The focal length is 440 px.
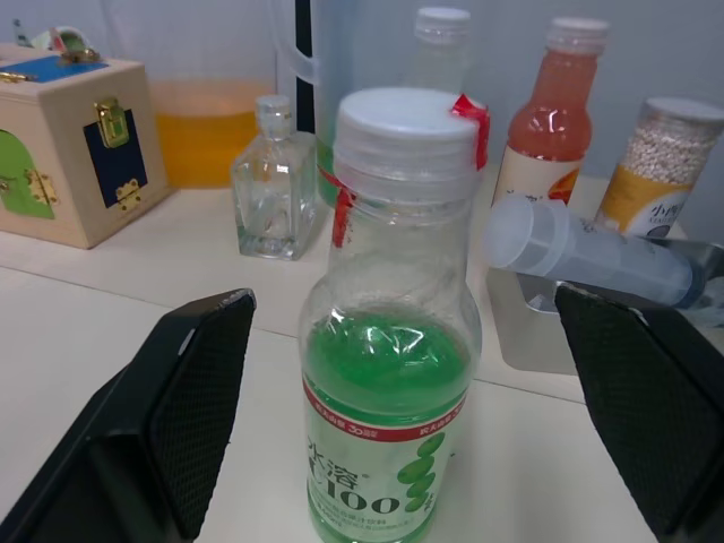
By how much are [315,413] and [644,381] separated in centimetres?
11.0

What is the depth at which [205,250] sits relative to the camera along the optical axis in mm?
392

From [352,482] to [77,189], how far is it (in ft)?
1.101

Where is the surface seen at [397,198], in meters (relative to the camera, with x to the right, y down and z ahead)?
(0.008, -0.017, 0.109)

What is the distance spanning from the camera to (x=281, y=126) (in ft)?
1.184

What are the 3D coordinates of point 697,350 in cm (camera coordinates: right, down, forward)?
(5.0, 1.2, 6.6)

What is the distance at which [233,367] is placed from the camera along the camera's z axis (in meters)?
0.086

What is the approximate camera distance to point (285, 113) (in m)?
0.363

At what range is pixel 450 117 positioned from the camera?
110 millimetres

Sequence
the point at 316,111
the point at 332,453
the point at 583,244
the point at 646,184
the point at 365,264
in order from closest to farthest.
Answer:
the point at 365,264 → the point at 332,453 → the point at 583,244 → the point at 646,184 → the point at 316,111

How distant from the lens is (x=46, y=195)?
35.8 cm

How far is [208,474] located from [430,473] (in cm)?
11.6

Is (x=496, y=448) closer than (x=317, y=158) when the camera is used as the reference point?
Yes

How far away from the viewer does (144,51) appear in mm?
407

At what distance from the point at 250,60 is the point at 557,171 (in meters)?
0.310

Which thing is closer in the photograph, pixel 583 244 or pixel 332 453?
pixel 332 453

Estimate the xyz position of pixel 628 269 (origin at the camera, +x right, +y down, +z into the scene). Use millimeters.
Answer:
(183, 2, 306)

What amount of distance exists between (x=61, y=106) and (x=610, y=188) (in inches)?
17.34

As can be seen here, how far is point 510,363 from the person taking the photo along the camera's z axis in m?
0.297

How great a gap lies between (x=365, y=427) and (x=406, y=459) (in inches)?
0.93

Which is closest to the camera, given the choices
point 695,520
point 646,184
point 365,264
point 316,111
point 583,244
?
point 695,520

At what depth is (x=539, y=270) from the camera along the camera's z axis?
0.284 m
